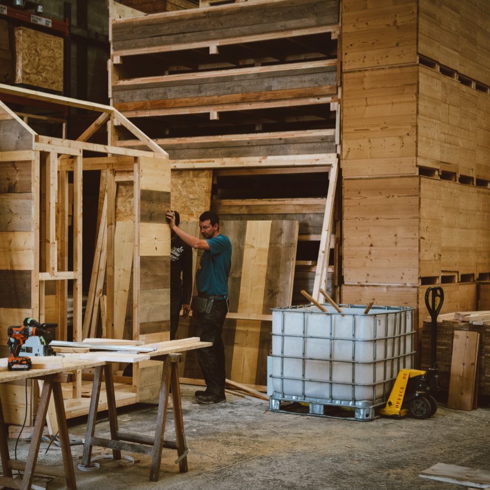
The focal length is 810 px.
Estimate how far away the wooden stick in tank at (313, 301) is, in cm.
857.4
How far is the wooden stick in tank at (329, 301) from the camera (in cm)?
872.7
